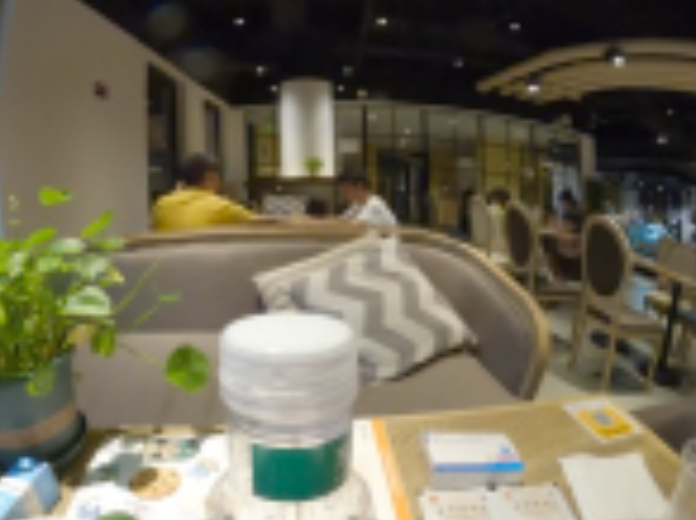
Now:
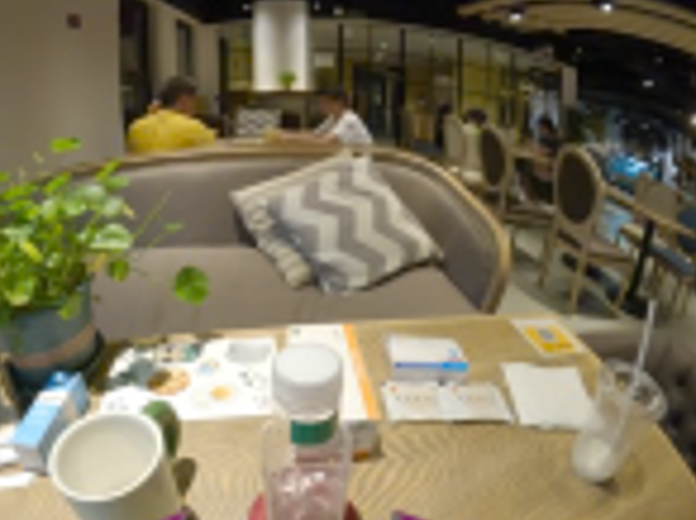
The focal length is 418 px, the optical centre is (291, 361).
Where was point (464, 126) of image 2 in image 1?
[489, 207]
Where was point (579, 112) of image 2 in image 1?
[598, 183]
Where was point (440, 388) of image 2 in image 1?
[491, 495]
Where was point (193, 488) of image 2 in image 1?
out of view
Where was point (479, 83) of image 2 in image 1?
[500, 163]
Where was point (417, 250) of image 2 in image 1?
[450, 336]
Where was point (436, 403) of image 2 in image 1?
[486, 514]
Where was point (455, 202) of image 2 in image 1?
[488, 283]
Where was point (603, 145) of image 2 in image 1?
[622, 215]
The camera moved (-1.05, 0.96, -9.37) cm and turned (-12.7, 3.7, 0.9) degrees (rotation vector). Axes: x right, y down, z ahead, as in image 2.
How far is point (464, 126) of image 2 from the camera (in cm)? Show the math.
In image 1: (489, 207)
Lens distortion: too large to triangulate
Depth by eye ≈ 305.0 cm
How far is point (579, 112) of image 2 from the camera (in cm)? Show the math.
In image 1: (598, 183)
Lens distortion: too large to triangulate
Depth by eye ≈ 417.5 cm
